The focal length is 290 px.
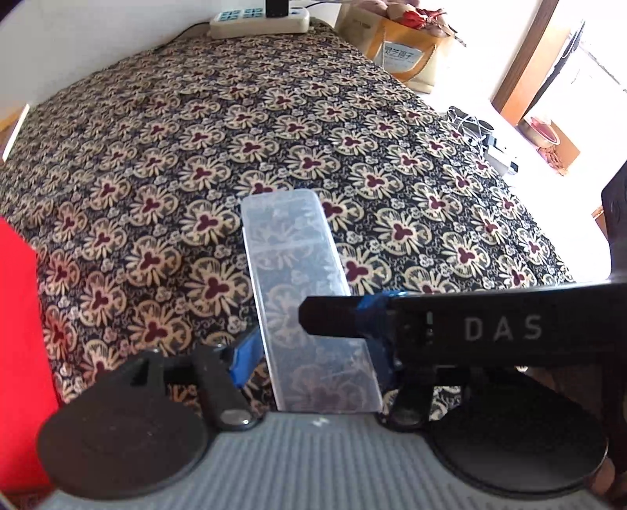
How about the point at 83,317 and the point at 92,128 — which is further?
the point at 92,128

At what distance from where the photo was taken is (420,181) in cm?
23.5

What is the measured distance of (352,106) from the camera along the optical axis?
0.279 metres

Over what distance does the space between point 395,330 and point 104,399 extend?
86mm

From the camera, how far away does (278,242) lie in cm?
18.2

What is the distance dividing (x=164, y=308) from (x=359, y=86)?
31.1 cm

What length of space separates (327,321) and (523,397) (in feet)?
0.274

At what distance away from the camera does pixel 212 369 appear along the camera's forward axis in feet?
0.267

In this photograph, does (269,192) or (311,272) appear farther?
(269,192)

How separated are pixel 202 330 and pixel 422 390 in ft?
0.430

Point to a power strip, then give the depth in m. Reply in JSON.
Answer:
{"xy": [258, 19], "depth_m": 0.338}

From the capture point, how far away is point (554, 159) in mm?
1652

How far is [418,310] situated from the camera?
0.078 m

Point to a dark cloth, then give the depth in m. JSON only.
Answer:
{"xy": [156, 165], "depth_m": 0.213}

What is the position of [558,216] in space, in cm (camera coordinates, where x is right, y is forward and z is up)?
(46.5, 43.3, 8.8)

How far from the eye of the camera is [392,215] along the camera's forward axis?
21.3 cm

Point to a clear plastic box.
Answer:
[301,297]

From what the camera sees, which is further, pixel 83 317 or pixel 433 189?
pixel 433 189

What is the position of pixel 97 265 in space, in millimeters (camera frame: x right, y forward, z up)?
(-163, 165, -3)

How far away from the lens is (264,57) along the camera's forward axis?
322mm
